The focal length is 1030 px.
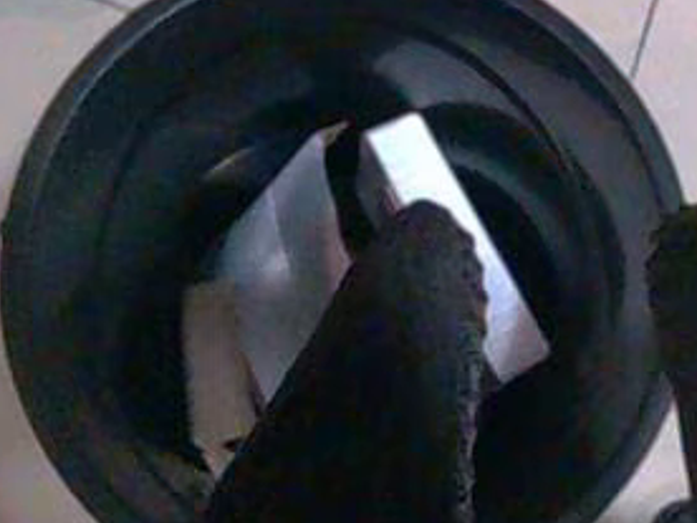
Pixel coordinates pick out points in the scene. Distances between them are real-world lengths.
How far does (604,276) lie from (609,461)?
0.109 metres

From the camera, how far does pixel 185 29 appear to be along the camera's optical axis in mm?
393

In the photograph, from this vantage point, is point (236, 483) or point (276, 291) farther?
point (276, 291)

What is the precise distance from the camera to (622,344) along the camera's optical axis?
0.421 m

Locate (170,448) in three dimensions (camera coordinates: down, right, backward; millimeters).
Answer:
(87, -82, -510)

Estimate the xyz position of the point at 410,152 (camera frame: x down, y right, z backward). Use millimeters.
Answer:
(-53, 30, -498)

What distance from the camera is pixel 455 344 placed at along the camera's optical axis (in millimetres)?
85

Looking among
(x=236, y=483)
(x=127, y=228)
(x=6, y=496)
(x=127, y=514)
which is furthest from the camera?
(x=6, y=496)

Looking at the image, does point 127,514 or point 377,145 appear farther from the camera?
point 377,145

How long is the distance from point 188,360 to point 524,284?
175 millimetres

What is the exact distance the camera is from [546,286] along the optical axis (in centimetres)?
51.7

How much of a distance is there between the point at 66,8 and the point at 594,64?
0.368 meters

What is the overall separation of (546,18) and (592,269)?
131mm

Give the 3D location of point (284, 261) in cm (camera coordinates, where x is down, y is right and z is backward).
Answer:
(-0.1, -3.1, -52.2)

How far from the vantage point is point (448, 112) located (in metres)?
0.498

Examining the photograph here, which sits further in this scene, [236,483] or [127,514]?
[127,514]

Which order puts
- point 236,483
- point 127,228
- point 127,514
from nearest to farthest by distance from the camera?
point 236,483
point 127,514
point 127,228

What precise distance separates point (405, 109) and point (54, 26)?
24.6cm

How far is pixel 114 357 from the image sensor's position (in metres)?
0.484

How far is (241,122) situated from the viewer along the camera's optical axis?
504 millimetres

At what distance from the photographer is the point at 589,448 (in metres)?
0.396

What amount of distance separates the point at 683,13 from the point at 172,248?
1.182 ft

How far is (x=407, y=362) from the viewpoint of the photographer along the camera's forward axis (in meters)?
0.081
